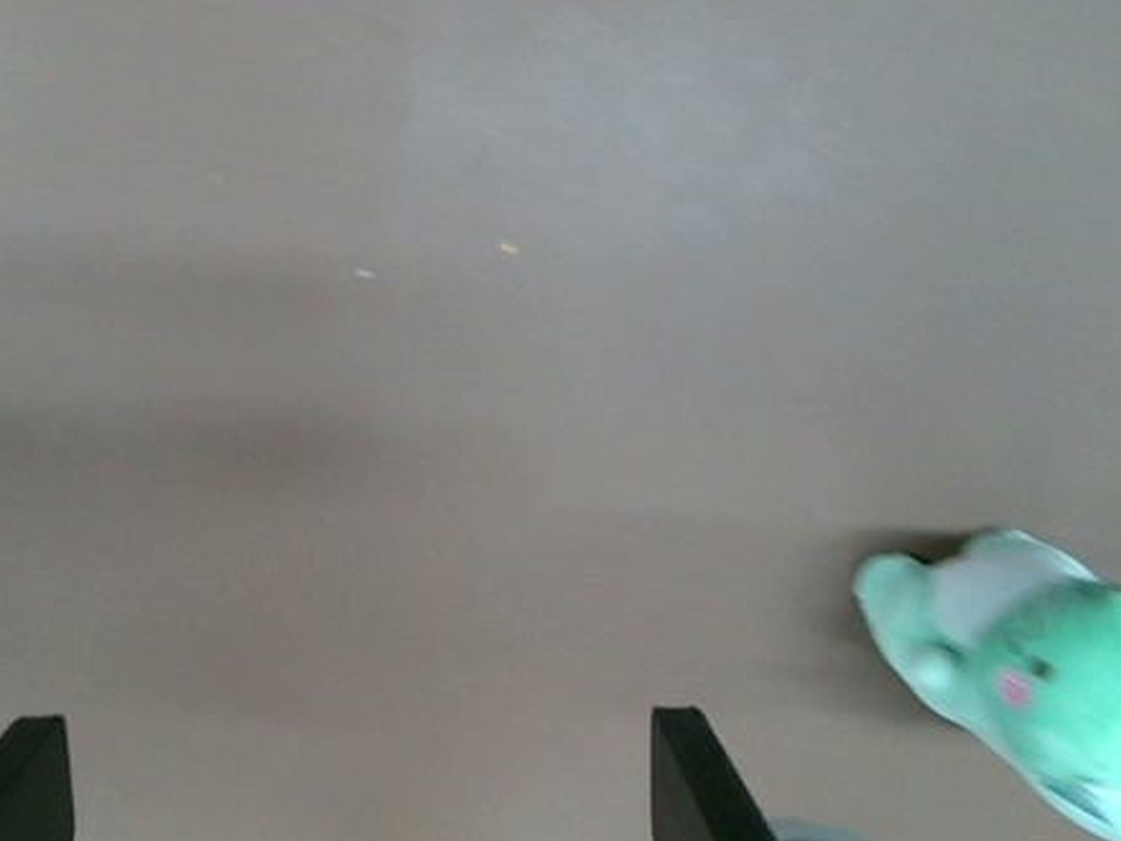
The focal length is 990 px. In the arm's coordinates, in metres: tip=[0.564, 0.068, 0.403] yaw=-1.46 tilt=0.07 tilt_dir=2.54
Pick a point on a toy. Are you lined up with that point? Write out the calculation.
Toy: pixel (1091, 684)
Going straight down, the gripper lands at: (432, 356)
Offset right in the image ≈ 0.278 m
Offset up in the image ≈ -0.115 m
Image right, in the arm's axes = (cos(yaw), sin(yaw)) = (cos(-1.46), sin(-1.46)) = (0.111, -0.994)
Image up, in the arm's axes = (-sin(yaw), cos(yaw)) = (0.994, 0.111)
Move = offset right × image right + offset up × image up = 0.278 × (0.111, -0.994) + (-0.115) × (0.994, 0.111) = (-0.083, -0.289) m
Target = tip + move = (0.564, 0.068) + (-0.083, -0.289) = (0.481, -0.221) m
Length of the move = √((-0.083)² + (-0.289)²) = 0.301 m
Lined up (within 0.02 m)? 0.301 ≥ 0.02, so no
